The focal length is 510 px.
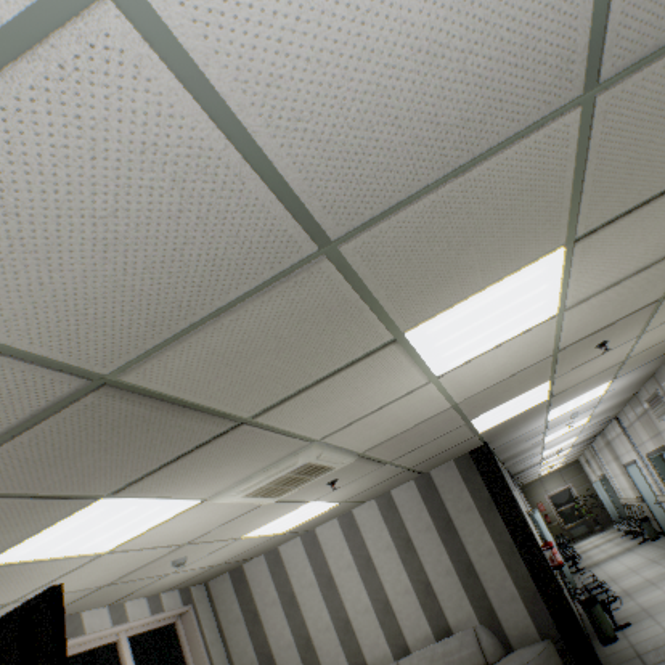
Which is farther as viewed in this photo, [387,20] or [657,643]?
[657,643]

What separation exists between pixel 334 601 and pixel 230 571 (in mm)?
1819

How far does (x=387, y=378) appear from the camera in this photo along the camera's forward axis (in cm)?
326

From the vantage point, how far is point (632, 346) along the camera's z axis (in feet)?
17.7

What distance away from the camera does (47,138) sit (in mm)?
1243

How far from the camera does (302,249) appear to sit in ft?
6.10

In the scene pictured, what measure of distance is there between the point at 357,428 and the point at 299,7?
3.11 m

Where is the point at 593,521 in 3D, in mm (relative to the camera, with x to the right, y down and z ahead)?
(11499, 8288, 20441)

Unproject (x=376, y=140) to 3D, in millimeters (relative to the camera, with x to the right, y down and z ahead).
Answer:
(139, -538, 1564)

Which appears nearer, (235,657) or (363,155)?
(363,155)

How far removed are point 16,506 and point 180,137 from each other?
2359 millimetres

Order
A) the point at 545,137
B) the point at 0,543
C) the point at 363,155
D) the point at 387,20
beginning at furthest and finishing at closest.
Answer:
the point at 0,543
the point at 545,137
the point at 363,155
the point at 387,20

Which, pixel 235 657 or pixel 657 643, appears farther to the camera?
pixel 235 657

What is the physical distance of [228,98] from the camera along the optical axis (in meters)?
1.30

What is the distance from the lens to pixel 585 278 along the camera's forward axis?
10.1 feet

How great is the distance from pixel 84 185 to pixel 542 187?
1.60m

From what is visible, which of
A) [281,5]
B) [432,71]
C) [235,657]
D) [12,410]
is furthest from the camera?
[235,657]

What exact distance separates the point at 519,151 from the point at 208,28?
3.68 ft

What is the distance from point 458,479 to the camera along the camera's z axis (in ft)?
23.3

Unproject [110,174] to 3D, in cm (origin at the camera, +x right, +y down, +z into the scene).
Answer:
(-51, -36, 136)

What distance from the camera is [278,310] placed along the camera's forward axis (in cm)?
213

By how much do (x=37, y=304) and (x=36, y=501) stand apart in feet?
5.56

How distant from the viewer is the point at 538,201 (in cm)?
215
